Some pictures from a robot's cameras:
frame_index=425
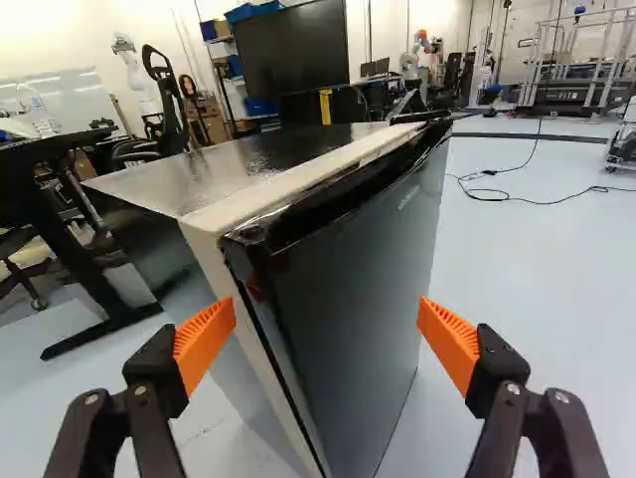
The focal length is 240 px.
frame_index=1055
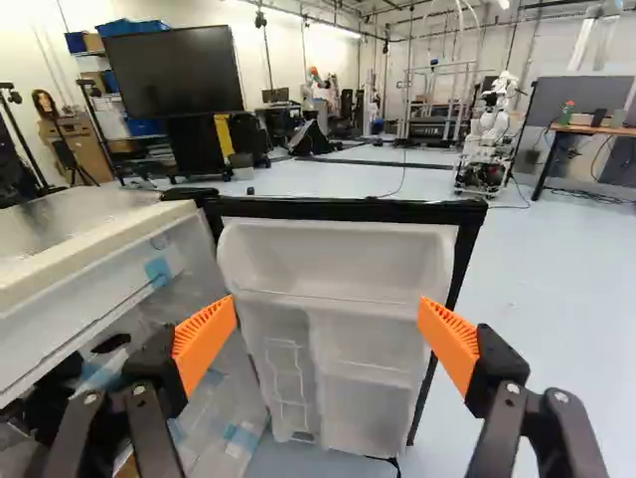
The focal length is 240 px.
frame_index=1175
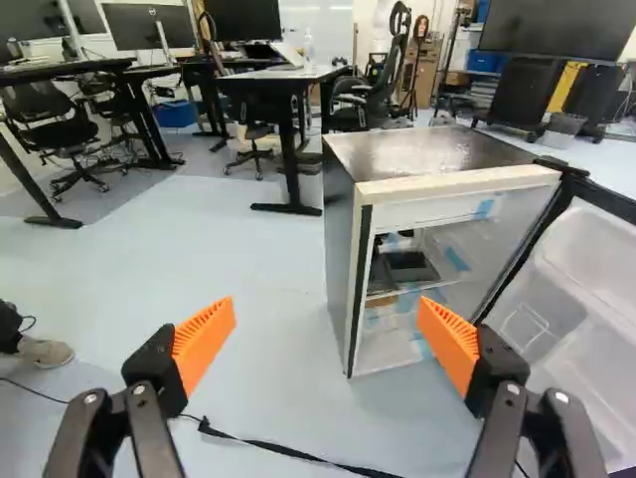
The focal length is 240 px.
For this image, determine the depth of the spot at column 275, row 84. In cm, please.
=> roughly 100.1 centimetres
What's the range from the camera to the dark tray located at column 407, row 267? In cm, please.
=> roughly 80.6 centimetres
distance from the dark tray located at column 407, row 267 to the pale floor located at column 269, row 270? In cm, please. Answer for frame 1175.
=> roughly 82.0 centimetres
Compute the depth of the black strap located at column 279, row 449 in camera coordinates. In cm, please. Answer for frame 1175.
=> roughly 75.3 centimetres
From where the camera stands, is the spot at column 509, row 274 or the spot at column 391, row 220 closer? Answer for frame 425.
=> the spot at column 391, row 220
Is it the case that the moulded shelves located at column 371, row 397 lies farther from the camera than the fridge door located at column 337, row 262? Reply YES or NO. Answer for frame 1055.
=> YES
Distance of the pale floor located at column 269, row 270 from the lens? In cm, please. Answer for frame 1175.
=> roughly 135.7 centimetres
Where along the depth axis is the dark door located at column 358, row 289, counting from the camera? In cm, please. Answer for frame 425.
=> roughly 25.0 centimetres
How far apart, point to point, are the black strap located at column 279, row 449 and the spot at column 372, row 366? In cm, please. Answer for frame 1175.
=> roughly 40.5 centimetres
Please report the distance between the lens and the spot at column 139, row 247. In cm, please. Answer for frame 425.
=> roughly 29.5 centimetres
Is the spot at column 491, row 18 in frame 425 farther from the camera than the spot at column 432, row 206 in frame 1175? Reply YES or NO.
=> YES
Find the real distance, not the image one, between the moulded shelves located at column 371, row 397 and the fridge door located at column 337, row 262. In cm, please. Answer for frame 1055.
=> roughly 35.5 centimetres
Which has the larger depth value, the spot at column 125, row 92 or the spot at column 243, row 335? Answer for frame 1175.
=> the spot at column 125, row 92
